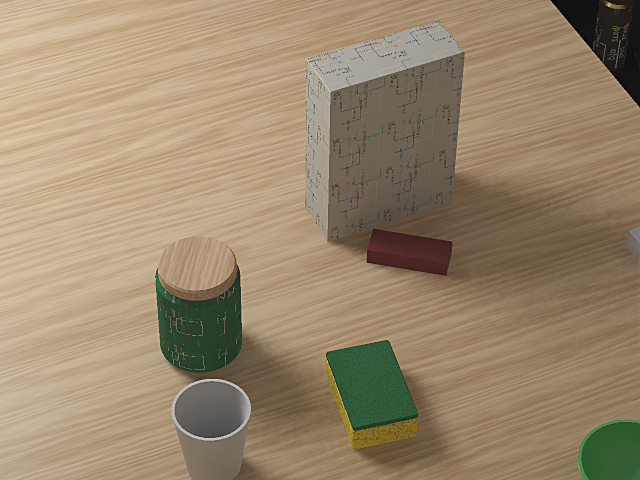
Relative to the camera, the jar @ [199, 304] sits at a depth of 189 cm.
Relative to the camera, the point at [112, 179] sits at a depth of 218 cm.
Relative to the camera, the sponge @ [371, 394] sits at a depth of 191 cm.
Relative to the camera, the point at [227, 397] sits at a depth of 186 cm.
Relative to the camera, the block @ [409, 252] sits at a depth of 207 cm.
